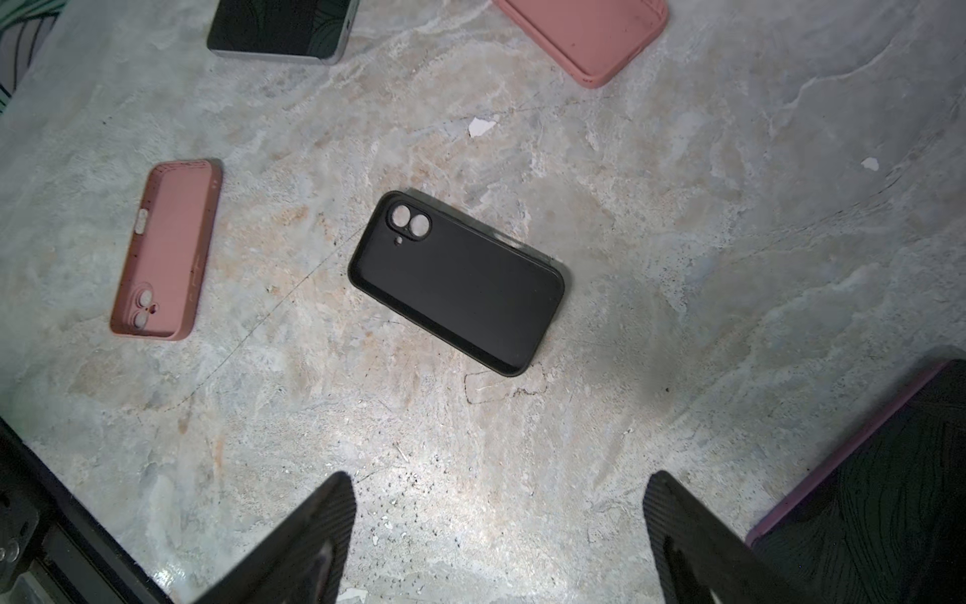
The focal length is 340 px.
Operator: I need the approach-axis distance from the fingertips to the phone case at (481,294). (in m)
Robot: 0.150
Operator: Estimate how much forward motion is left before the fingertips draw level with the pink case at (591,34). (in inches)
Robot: 9.6
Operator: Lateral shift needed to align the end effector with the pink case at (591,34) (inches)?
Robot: right: 2.9
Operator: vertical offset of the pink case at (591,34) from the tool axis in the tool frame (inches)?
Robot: up: 5.4
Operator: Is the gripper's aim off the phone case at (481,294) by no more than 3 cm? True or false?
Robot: true
